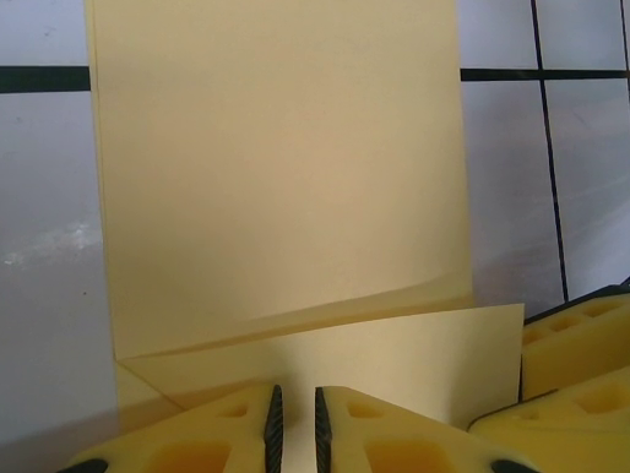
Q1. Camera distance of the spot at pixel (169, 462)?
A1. 2.8 inches

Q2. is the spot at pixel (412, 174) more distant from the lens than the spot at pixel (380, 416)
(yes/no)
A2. yes

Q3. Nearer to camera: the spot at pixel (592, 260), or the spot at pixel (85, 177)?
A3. the spot at pixel (85, 177)

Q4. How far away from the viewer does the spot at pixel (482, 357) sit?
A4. 5.4 inches

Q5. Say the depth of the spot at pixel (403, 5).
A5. 5.1 inches

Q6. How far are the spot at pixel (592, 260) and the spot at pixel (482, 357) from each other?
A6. 4.3 inches

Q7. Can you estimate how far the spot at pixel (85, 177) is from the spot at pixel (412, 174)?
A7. 3.3 inches

